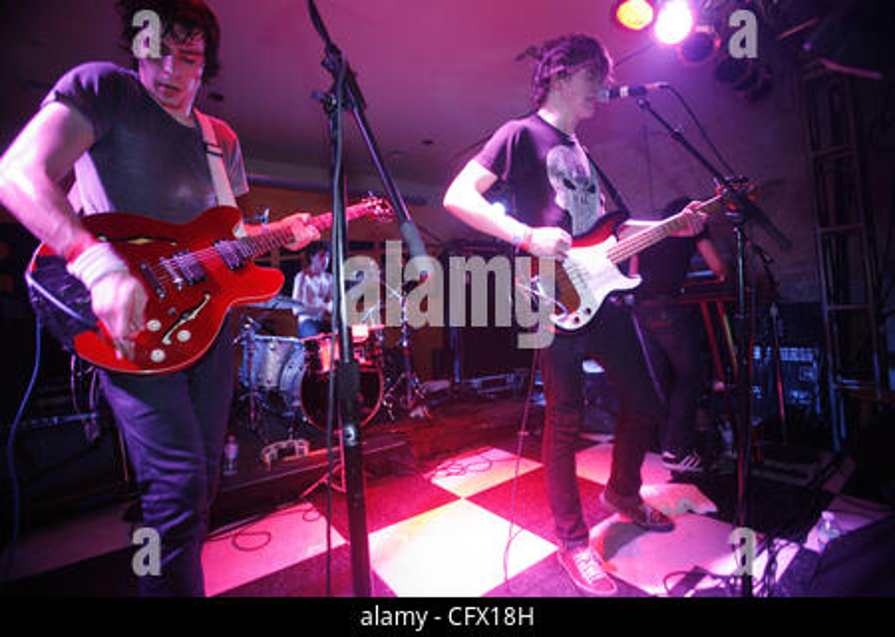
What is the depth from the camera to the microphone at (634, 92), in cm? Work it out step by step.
Opposite edges: (601, 94), (670, 87)
Real size across the view: about 29.4 cm
Apparent size = sqrt((670 - 601)^2 + (94 - 87)^2) = 69 px
Focal length: about 390 px
Depth = focal length * real size / apparent size = 390 * 29.4 / 69 = 166.2 cm
